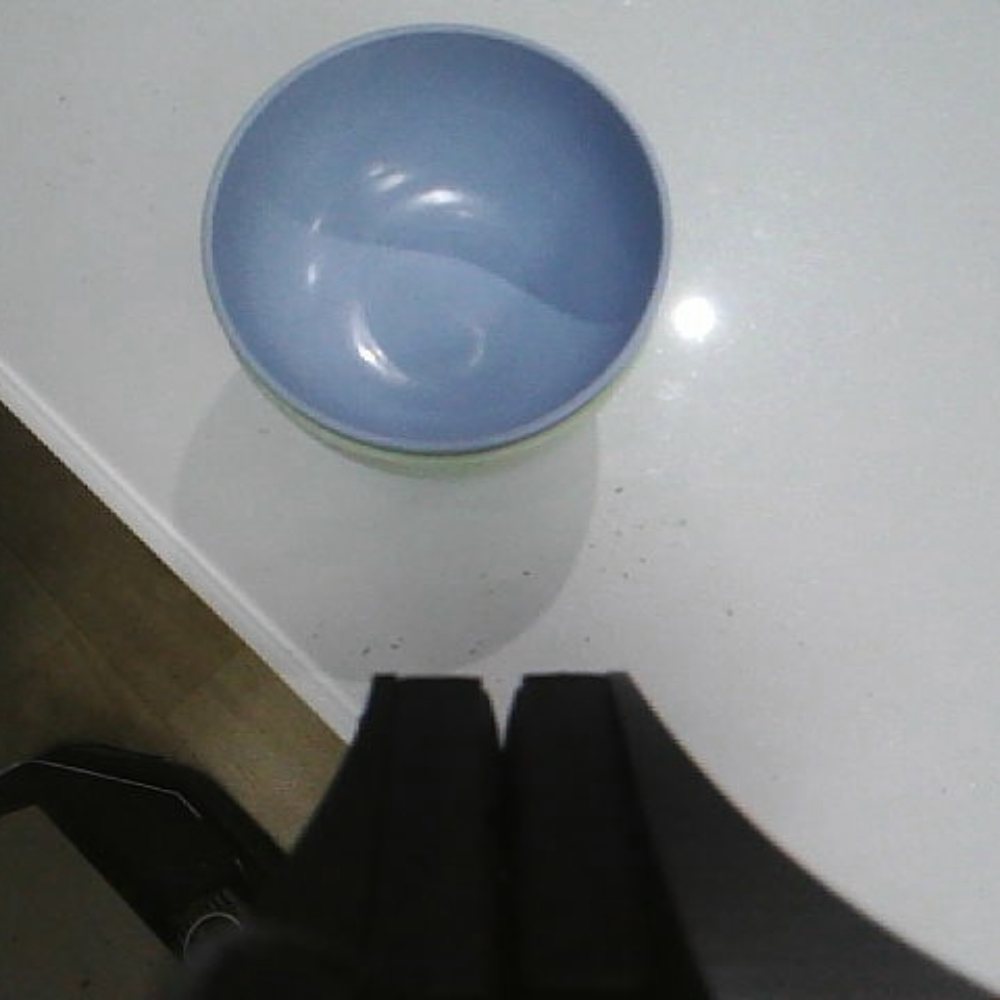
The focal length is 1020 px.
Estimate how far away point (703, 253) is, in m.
0.381
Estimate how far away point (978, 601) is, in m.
0.330
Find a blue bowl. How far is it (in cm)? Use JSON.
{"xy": [436, 219], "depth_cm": 34.9}
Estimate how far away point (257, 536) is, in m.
0.336
